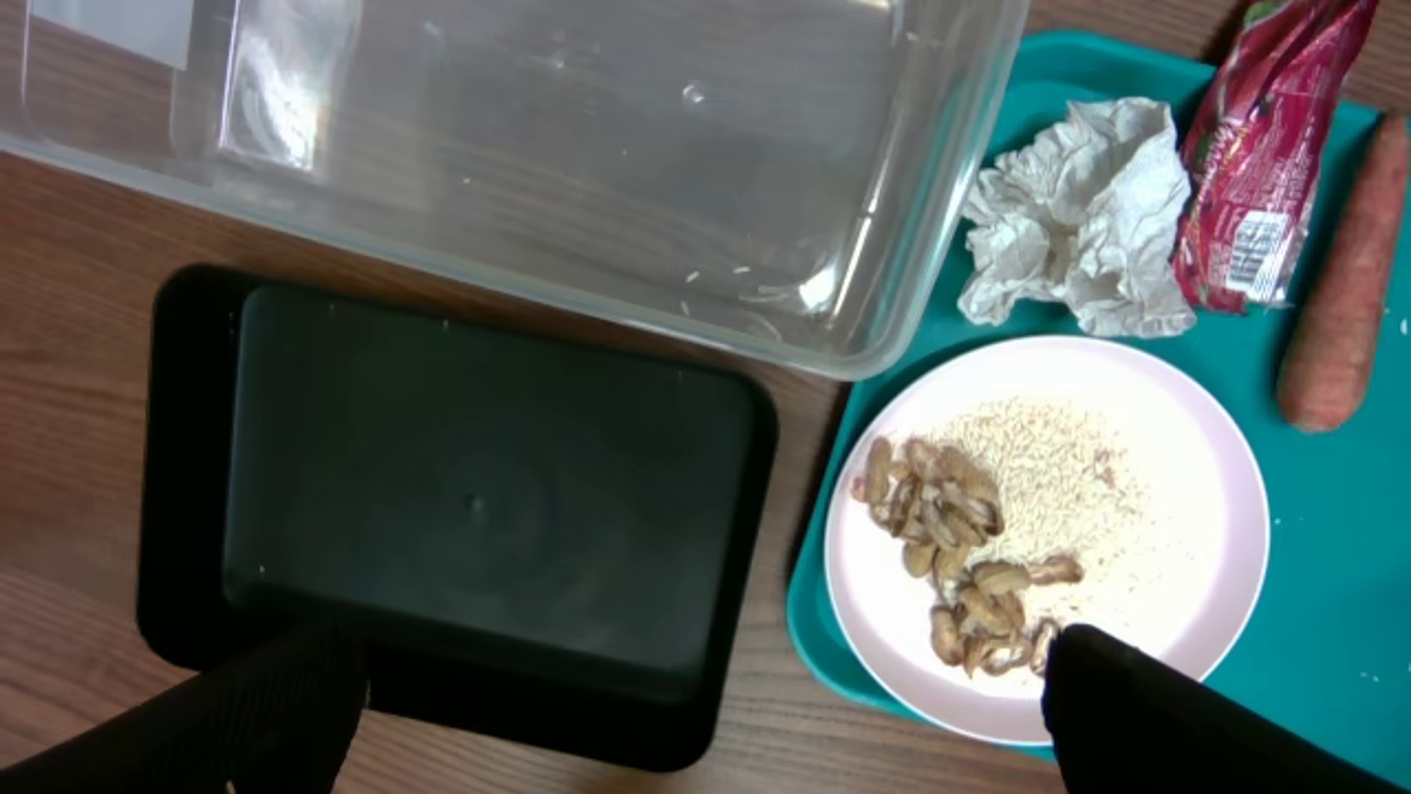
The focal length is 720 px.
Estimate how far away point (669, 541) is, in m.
0.343
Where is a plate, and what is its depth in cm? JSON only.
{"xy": [1090, 373], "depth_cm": 30.3}
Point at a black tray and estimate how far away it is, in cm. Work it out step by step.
Location: (356, 508)
Edge pixels: (146, 460), (743, 581)
Apparent size = √((743 − 146)² + (581 − 460)²) = 609 px
True size ≈ 27.6 cm
Depth = focal length × true size / apparent size = 720 × 27.6 / 609 = 32.6 cm
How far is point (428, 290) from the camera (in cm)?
33.2
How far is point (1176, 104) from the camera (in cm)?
29.0
